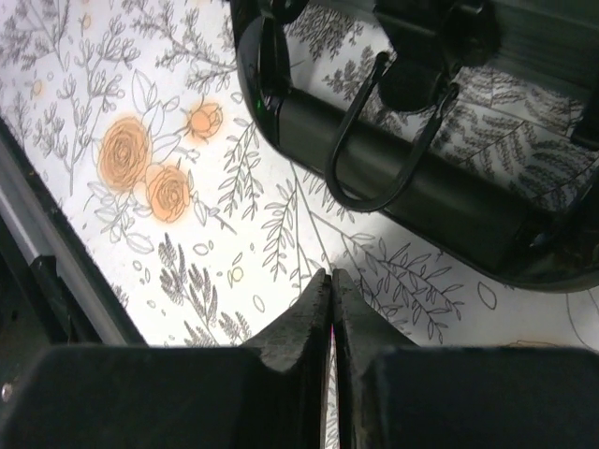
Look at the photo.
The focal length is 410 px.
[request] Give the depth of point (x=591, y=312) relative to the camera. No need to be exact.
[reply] ~11 cm
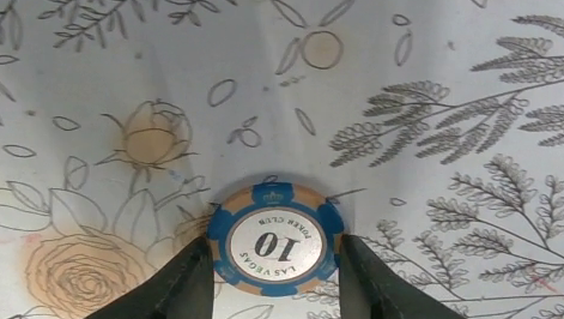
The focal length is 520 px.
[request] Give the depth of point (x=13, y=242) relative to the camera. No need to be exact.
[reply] ~15 cm
